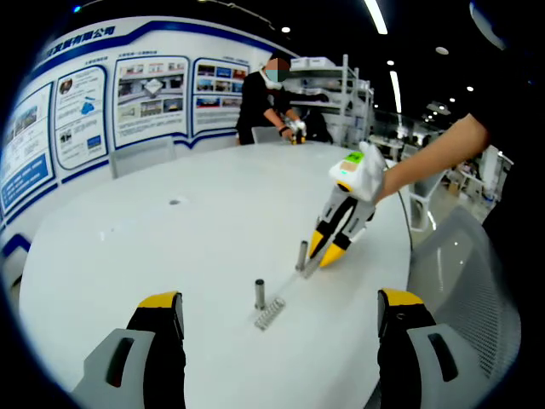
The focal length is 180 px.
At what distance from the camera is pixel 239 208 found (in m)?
0.465

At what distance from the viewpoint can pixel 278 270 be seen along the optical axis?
29.0 cm

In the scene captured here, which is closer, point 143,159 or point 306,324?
point 306,324

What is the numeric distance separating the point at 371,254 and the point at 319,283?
14.2 centimetres

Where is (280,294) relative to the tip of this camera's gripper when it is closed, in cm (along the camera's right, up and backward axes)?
(0.1, -6.8, -13.2)

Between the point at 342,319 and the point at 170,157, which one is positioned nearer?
the point at 342,319

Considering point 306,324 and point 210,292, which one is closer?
point 306,324

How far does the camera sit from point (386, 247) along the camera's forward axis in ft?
1.134

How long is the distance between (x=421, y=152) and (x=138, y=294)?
54.8 centimetres

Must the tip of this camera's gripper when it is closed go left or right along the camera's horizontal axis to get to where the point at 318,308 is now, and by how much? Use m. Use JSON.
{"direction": "right", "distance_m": 0.055}

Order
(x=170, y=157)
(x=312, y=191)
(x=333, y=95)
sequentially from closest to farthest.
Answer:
(x=312, y=191), (x=170, y=157), (x=333, y=95)

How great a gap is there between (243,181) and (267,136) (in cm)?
106.6

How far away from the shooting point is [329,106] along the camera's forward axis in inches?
79.52

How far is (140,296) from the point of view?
0.659 ft

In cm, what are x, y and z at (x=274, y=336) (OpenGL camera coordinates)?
(-0.3, -16.0, -18.7)

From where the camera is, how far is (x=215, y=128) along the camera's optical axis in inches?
88.29

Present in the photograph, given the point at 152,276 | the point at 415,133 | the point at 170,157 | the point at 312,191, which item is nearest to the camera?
the point at 152,276

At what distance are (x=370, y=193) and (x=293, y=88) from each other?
11.536 feet

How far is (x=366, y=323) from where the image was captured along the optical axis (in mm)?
197

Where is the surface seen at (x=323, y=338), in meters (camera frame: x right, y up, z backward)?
(0.059, -0.166, -0.183)

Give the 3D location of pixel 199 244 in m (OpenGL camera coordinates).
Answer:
(-0.154, -0.070, -0.331)

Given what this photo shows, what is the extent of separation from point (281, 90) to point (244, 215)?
141.6cm

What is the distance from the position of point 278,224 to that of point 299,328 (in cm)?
24.5

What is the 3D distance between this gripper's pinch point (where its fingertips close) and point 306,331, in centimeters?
13.2

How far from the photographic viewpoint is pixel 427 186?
88.4 cm

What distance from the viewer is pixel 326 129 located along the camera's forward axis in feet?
7.133

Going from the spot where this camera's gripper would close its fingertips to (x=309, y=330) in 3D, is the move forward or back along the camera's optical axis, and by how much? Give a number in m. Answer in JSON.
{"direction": "forward", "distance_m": 0.080}
